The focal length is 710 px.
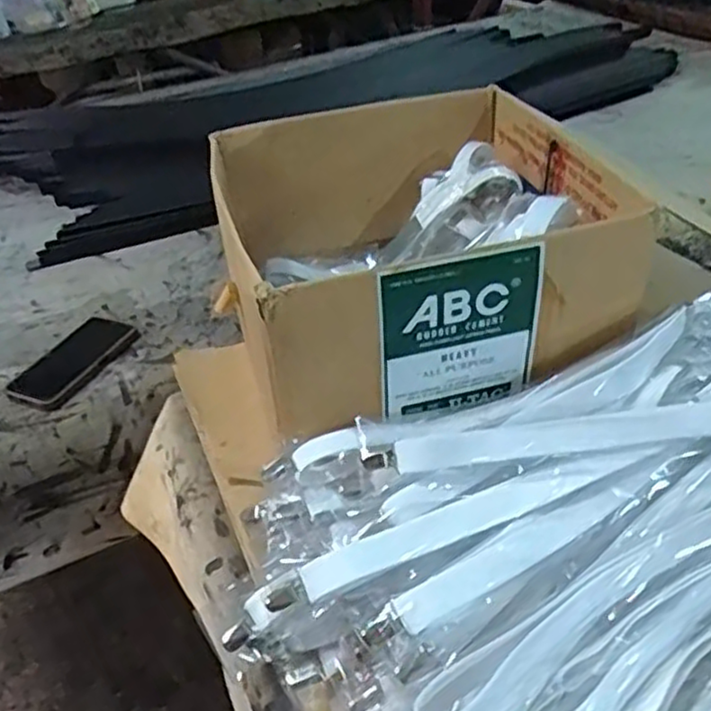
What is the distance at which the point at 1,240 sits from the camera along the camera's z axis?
119.9 cm

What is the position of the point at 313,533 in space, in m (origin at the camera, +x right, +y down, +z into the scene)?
(-0.032, 0.137, 0.549)

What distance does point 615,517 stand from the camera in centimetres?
53.3

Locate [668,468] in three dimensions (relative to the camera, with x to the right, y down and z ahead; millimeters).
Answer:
(237, 86, 540)

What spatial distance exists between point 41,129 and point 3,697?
1.18 m

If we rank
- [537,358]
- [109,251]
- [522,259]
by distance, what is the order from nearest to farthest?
[522,259], [537,358], [109,251]

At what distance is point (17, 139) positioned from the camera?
1.51 metres

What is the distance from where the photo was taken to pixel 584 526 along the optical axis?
0.53 m

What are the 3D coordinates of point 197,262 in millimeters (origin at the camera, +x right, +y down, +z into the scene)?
(-239, -141, 1076)

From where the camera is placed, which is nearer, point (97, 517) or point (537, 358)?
point (537, 358)

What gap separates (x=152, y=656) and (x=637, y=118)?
1.39m

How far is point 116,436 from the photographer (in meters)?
0.82

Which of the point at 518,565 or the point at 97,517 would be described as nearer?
the point at 518,565

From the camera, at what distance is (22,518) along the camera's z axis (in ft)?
2.67

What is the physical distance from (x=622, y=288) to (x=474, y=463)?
0.21 metres

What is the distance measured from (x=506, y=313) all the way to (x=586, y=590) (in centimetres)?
22.4

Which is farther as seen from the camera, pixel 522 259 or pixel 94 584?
pixel 94 584

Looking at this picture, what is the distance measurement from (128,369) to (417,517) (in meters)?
0.49

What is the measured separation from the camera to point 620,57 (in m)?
1.62

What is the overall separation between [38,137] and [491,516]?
4.514 ft

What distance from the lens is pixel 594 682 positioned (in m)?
0.47

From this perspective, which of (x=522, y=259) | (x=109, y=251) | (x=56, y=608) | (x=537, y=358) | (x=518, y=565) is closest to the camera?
(x=518, y=565)

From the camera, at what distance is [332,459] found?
0.57 metres
